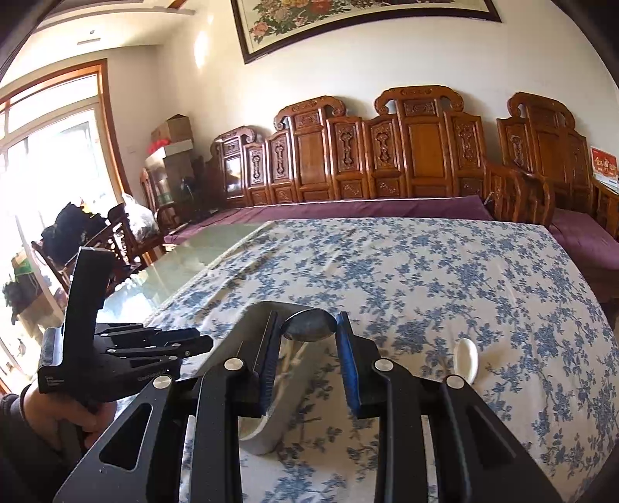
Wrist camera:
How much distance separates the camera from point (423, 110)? 100.6 centimetres
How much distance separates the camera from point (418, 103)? 100.1 centimetres
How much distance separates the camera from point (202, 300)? 50.7 centimetres
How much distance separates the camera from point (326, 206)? 130.3 centimetres
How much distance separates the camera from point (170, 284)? 61.6 centimetres
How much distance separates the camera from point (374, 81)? 107.6 centimetres
